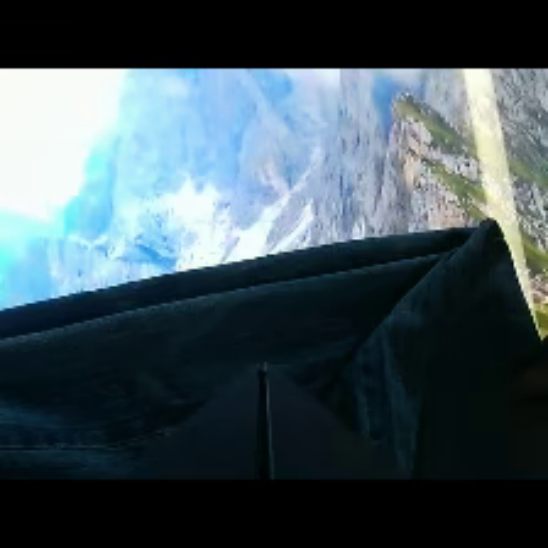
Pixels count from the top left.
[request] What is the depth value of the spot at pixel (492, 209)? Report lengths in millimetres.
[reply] Approx. 566 millimetres.
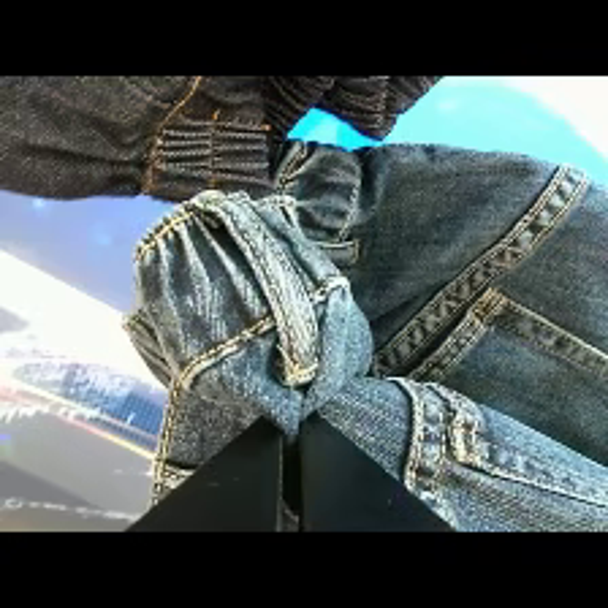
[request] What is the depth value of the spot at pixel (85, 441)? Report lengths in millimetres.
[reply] Approx. 359 millimetres.
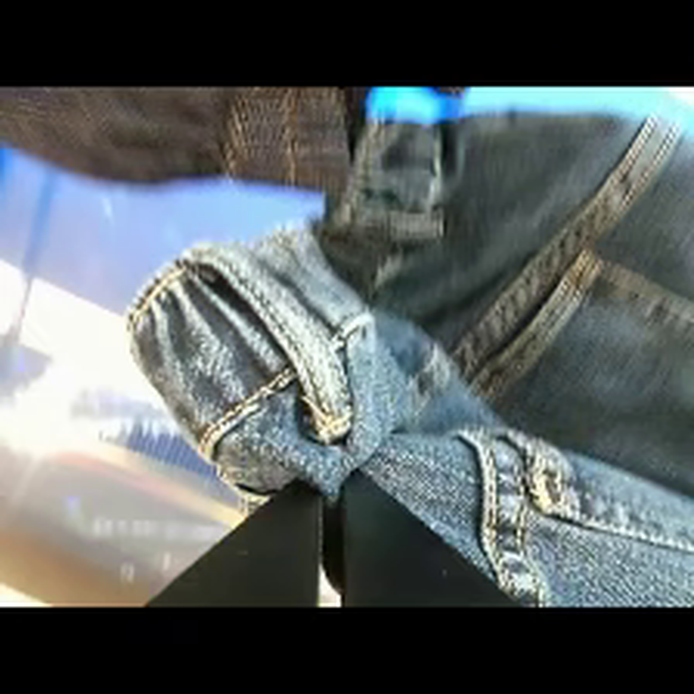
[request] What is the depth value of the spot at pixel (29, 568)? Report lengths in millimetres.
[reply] Approx. 431 millimetres.
